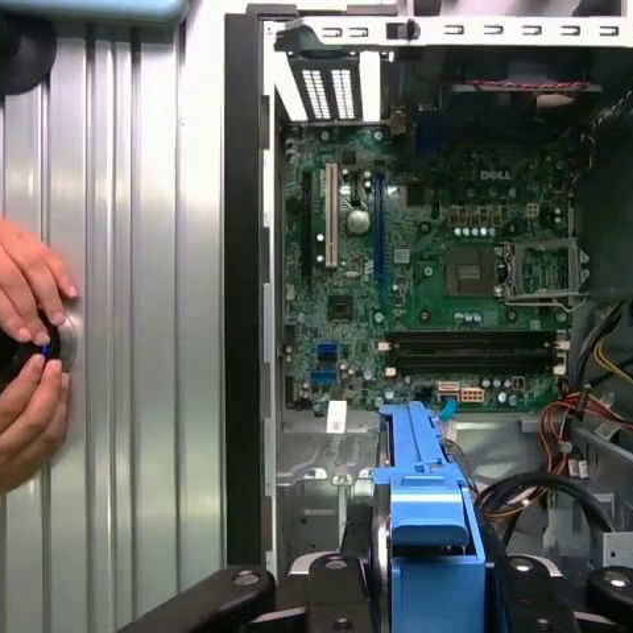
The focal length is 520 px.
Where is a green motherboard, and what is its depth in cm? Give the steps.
Pixel: (431, 271)
Edge pixels: (431, 152), (431, 401)
Span in pixels = 401 - 152 = 249 px
True span: about 21.2 cm
Depth = focal length * true span / span in pixels = 520 * 21.2 / 249 = 44.3 cm
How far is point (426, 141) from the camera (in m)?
0.433
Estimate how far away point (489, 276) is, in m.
0.444
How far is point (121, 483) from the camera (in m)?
0.462
